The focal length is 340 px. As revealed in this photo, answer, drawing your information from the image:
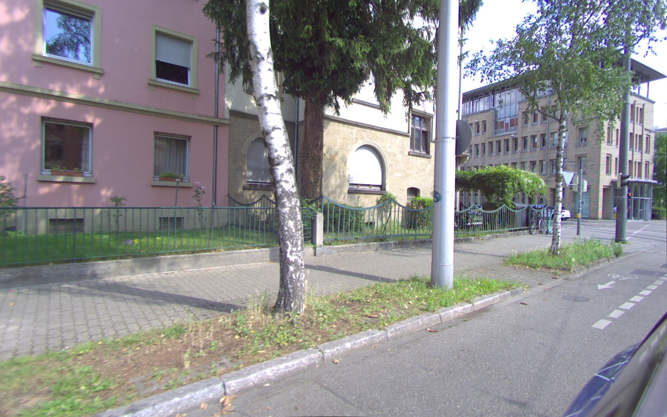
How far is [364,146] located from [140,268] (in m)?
10.8

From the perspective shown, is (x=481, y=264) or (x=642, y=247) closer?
(x=481, y=264)

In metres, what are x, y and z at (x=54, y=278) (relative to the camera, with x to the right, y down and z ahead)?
(-4.13, 1.07, 5.19)

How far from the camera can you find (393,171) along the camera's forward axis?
52.1 feet

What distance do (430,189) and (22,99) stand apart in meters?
15.9

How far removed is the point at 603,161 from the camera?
38.1 metres

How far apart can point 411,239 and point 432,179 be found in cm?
694

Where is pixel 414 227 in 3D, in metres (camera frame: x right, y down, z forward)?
(2.63, 0.67, 10.66)

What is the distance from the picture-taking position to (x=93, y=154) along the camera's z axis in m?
10.4

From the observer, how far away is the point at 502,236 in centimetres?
1415

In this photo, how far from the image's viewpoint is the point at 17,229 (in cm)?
933

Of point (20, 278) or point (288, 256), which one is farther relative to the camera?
point (288, 256)

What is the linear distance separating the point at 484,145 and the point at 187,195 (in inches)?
1950

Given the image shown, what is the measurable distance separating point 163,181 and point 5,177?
3895mm

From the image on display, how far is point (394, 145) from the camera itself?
52.0 feet

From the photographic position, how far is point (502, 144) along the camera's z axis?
1911 inches

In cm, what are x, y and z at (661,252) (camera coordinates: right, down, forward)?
(1132, 158, 1174)

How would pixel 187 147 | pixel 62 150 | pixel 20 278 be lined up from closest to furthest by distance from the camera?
pixel 20 278 < pixel 187 147 < pixel 62 150

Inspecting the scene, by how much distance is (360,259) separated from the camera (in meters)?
8.34

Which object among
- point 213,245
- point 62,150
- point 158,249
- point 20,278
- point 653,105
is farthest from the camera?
point 653,105

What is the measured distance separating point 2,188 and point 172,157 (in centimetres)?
460

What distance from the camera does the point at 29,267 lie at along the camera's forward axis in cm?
517

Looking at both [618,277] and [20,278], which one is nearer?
[20,278]
